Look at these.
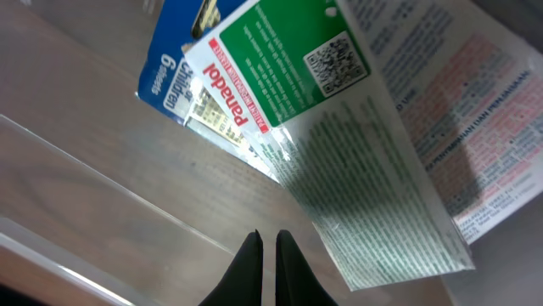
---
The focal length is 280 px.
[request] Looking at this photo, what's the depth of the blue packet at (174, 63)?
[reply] 0.108 meters
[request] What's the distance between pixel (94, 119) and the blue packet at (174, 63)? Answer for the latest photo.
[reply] 0.095 meters
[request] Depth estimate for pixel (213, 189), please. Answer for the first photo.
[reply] 0.177 meters
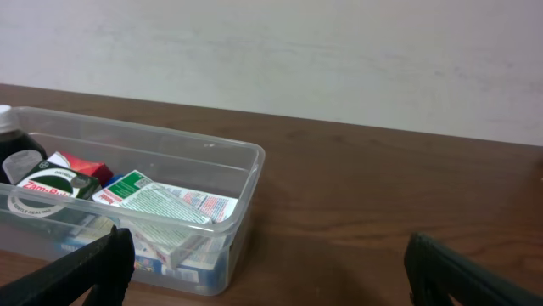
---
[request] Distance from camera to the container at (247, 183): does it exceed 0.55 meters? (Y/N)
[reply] N
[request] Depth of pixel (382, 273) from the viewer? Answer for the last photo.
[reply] 0.286 meters
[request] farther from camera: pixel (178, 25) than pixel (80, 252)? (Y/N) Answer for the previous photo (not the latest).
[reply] N
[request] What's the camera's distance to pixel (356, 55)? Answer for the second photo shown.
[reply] 0.539 meters
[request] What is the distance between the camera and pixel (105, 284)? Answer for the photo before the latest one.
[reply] 0.244 meters
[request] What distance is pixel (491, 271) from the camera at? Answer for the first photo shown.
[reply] 0.167 meters
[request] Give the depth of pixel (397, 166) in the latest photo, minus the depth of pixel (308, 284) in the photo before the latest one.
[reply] 0.413 meters
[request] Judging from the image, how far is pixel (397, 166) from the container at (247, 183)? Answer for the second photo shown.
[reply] 0.332 meters
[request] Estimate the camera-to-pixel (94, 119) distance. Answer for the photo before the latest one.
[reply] 0.170 meters
